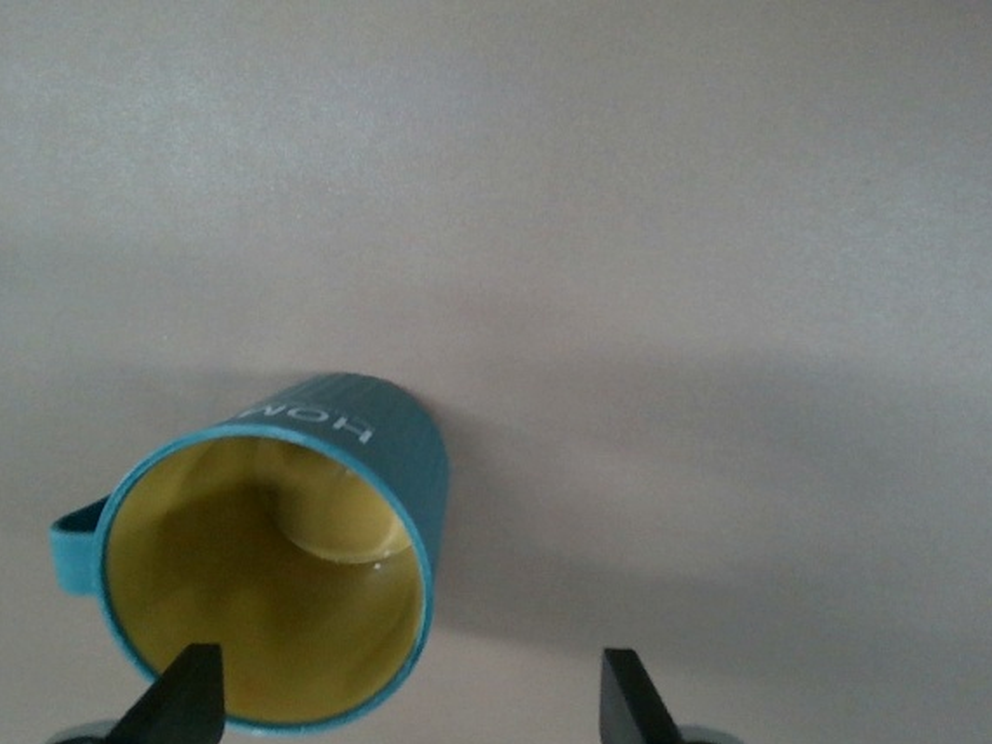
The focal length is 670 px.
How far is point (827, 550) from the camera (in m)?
0.243
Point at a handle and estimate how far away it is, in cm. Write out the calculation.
Location: (73, 531)
Endpoints: (70, 593), (78, 510)
Apparent span = sqrt((78 - 70)^2 + (593 - 510)^2) = 83 px
Physical span ≈ 2.4 cm
Distance from the camera = focal length * physical span / apparent span = 670 * 2.4 / 83 = 19.4 cm
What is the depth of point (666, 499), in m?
0.243
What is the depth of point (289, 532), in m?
0.253
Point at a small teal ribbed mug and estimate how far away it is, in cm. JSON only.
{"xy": [275, 534], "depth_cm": 24.9}
